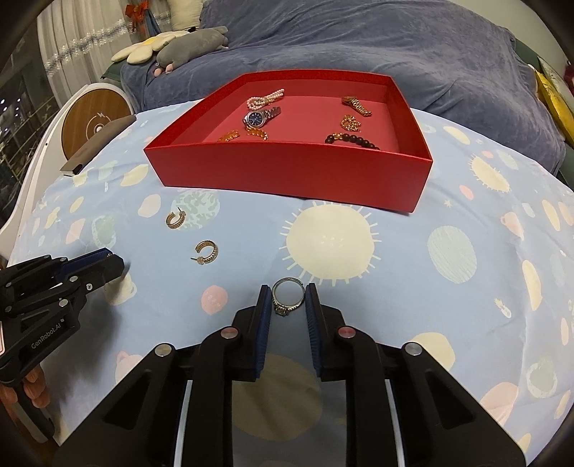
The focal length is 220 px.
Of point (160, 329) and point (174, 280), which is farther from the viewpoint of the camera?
point (174, 280)

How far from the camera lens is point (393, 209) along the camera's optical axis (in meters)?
0.15

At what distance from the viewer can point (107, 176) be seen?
0.813 ft

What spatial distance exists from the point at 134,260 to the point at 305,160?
0.16 meters

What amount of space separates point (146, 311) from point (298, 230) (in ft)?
0.41

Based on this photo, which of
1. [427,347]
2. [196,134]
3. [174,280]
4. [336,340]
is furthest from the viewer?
[196,134]

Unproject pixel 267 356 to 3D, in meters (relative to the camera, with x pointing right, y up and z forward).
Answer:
(-0.011, -0.067, 0.107)

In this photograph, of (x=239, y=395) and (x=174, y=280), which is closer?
(x=239, y=395)

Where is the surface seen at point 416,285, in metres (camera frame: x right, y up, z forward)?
(0.083, -0.033, 0.122)

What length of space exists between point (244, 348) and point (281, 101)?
33.8 centimetres

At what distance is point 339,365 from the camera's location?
0.211ft

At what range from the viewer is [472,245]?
13.0cm

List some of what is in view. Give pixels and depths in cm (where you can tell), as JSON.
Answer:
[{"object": "silver ring", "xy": [288, 296]}, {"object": "red box", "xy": [287, 172], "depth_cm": 15.3}, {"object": "watch", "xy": [260, 117], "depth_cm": 25.0}, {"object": "planet-print sheet", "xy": [448, 251], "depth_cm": 13.2}]

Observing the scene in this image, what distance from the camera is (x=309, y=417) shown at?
0.08m

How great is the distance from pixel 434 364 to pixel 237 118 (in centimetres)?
33.0

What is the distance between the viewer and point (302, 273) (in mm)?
136

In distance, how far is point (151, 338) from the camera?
11.4cm

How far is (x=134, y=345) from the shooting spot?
0.11m
